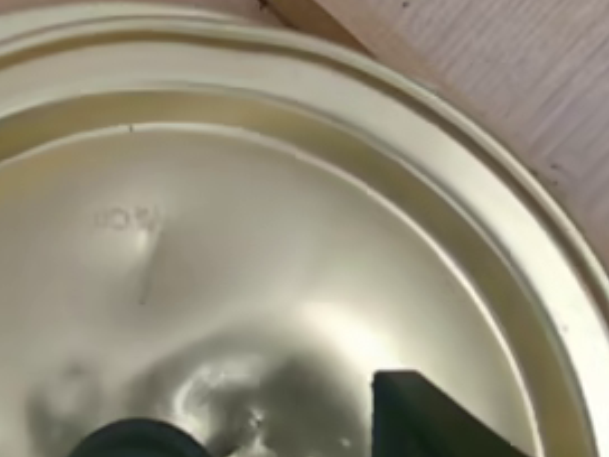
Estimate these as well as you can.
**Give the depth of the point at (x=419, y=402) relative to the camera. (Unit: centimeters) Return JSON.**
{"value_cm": 10.9}

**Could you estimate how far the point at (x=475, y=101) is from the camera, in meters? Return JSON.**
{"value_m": 0.230}

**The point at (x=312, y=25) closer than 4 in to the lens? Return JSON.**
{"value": false}

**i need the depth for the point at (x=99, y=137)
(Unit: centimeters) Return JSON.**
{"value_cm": 15.6}

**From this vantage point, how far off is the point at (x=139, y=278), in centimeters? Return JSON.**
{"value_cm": 15.1}

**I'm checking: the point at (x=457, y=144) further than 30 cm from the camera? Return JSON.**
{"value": false}

